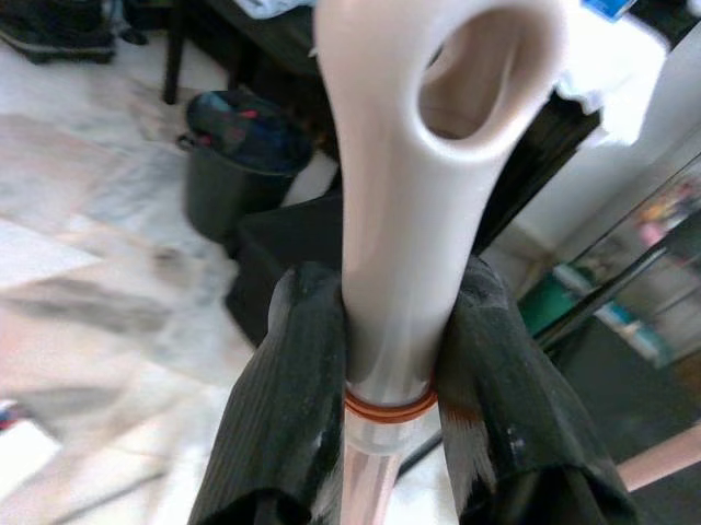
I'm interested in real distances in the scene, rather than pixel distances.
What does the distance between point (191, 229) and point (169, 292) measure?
191 millimetres

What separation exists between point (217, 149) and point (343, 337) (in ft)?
3.000

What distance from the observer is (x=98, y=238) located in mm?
952

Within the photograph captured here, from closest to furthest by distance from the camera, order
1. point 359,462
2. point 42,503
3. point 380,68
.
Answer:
point 380,68 < point 359,462 < point 42,503

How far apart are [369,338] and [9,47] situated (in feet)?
5.144

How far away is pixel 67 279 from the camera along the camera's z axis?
0.878 meters

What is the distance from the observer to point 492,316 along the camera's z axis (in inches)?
2.87

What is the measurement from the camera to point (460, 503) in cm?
6.9

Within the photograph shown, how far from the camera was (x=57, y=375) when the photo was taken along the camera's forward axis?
782 mm

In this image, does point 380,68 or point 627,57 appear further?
point 627,57

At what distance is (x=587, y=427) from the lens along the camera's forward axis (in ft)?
0.212

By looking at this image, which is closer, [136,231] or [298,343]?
[298,343]

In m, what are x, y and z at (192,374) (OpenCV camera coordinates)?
(-0.318, 0.215, 0.865)

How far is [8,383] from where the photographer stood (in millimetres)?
746

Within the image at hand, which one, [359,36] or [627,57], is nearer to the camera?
[359,36]

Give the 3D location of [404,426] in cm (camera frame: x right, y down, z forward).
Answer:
(1.1, 3.6, 9.9)

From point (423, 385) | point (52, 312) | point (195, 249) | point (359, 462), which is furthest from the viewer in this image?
point (195, 249)

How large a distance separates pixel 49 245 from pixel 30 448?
16.28 inches

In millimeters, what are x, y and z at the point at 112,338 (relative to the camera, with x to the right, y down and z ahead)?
(-467, 143, 850)

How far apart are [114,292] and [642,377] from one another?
102.9 centimetres

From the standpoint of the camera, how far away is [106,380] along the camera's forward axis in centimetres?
80.7

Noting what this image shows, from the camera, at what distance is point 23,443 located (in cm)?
67.3

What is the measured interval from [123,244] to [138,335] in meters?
0.222
